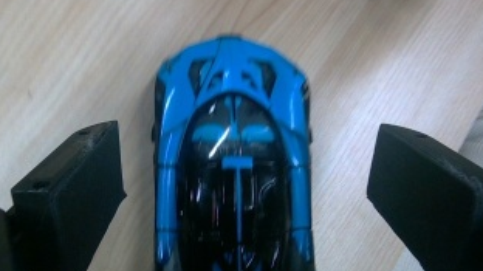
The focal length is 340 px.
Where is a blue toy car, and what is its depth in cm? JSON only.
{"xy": [234, 270], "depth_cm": 12.3}
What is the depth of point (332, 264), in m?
0.15
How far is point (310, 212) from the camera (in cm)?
13.2
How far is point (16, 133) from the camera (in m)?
0.16
